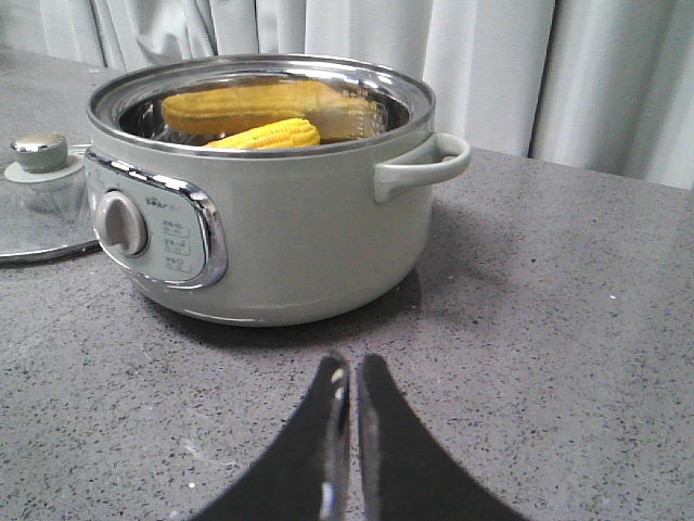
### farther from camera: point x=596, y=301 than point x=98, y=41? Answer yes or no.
no

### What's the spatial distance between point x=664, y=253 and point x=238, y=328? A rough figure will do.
36 cm

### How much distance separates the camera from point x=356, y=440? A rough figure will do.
10 cm

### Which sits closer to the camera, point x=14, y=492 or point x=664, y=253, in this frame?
point x=14, y=492

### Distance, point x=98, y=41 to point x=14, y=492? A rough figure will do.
86 cm

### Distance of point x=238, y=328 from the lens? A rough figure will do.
36 cm

